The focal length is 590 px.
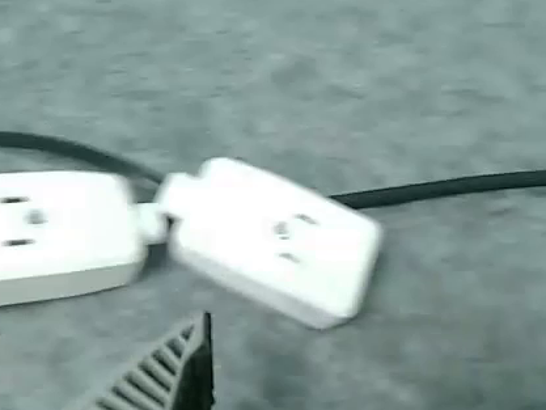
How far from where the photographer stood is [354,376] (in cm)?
14.4

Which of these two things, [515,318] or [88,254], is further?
[515,318]

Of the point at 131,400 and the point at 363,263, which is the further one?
the point at 363,263

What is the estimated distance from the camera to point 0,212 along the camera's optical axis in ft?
0.429

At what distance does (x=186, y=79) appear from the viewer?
174 millimetres

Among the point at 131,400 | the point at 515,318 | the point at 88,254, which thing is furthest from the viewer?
the point at 515,318

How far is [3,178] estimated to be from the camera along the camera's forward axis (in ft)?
0.441

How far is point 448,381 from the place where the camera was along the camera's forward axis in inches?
5.75

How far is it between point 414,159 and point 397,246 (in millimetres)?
28

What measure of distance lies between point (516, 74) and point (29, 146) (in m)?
0.145

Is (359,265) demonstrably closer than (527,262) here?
Yes

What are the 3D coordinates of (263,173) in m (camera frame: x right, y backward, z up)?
(-0.002, -0.143, 0.008)

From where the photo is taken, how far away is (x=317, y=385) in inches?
5.62

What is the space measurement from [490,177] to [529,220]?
1.6 cm

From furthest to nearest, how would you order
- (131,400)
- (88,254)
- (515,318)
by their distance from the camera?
(515,318) > (88,254) > (131,400)

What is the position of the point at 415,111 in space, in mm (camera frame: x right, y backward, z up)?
(42, -177, 28)

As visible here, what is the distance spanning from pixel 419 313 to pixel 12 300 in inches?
3.93

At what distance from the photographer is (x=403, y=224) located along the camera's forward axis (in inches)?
6.37

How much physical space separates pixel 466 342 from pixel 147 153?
9.9cm

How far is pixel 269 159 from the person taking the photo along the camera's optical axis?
166 millimetres

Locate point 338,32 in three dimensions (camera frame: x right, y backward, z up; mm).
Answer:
(20, -186, 54)

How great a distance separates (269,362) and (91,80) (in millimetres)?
94

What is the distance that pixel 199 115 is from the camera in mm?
170
